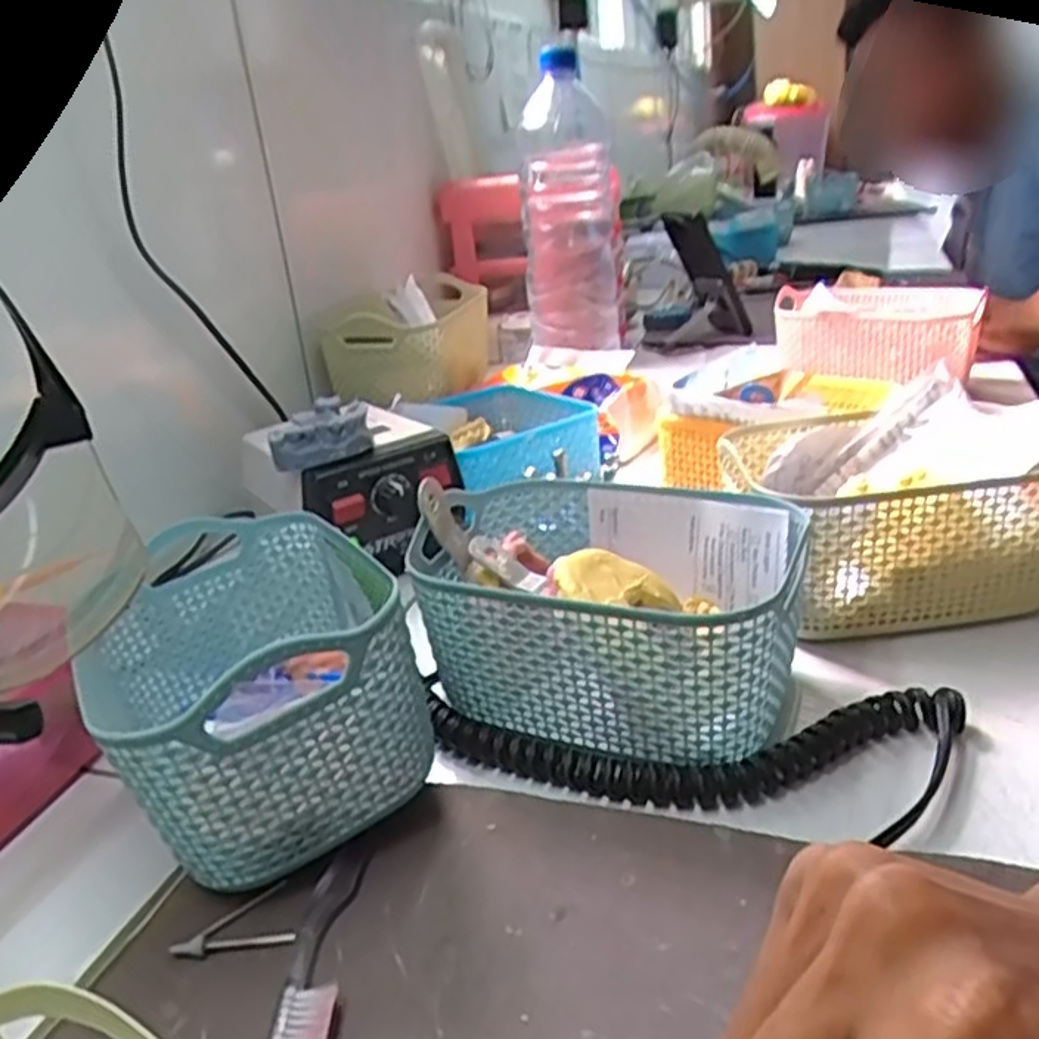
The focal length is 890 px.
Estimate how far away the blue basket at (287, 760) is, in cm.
38.0
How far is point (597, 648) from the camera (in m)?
0.372
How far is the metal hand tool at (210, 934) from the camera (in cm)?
31.2
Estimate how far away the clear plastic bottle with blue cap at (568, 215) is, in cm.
83.2
